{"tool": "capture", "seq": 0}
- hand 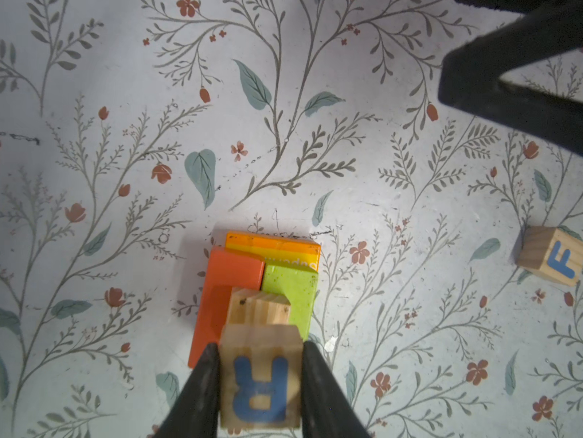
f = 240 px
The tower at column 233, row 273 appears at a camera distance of 12.7 cm.
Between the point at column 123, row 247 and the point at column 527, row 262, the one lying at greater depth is the point at column 527, row 262.
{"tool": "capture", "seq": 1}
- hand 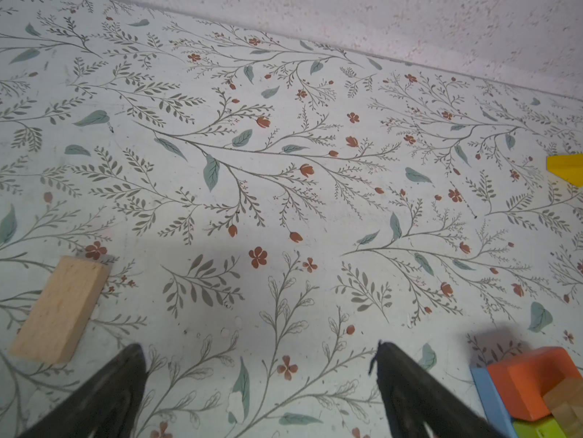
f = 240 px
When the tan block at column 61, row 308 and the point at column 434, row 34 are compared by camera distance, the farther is the point at column 434, row 34.
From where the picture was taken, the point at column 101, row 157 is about 20.8 cm away.
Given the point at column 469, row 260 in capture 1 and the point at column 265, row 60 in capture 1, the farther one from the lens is the point at column 265, row 60 in capture 1.
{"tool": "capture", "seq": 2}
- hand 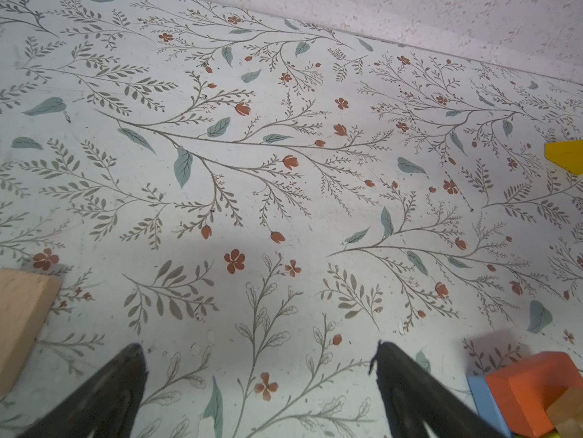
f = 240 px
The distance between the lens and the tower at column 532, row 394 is 17.3 cm.
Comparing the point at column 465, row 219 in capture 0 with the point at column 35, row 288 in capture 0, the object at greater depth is the point at column 465, row 219 in capture 0.
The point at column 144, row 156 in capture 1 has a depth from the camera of 22.0 cm.
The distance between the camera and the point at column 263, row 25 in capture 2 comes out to 31.8 cm.
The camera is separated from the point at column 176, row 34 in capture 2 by 26.9 cm.
